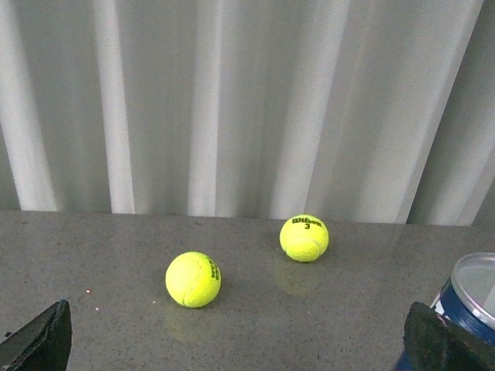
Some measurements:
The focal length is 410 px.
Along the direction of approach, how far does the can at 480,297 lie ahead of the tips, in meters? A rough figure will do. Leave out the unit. 0.10
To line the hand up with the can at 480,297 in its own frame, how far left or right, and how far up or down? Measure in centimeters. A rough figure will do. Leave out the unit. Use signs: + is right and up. (15, -8)
